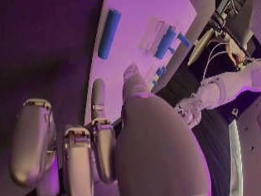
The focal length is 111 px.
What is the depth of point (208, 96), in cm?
37.6
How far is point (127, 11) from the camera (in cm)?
12.5
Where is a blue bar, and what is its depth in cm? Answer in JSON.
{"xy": [109, 34], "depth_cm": 11.3}
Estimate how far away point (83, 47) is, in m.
0.125
